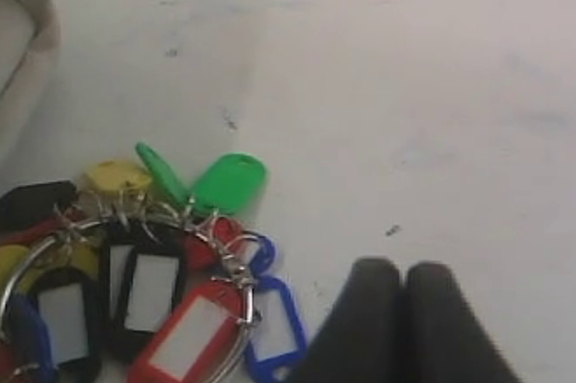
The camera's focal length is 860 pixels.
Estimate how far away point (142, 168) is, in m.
0.370
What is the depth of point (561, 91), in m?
0.437
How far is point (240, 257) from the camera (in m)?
0.332
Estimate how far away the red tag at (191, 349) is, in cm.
31.4
